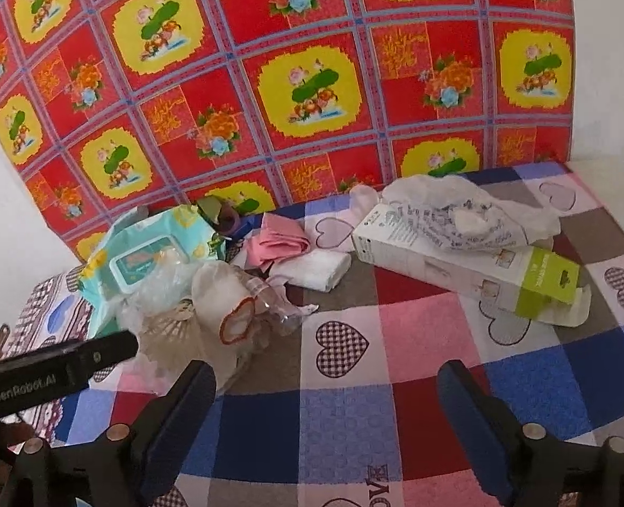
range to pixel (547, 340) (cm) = 21.3
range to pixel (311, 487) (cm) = 19.1
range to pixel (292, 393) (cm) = 25.3
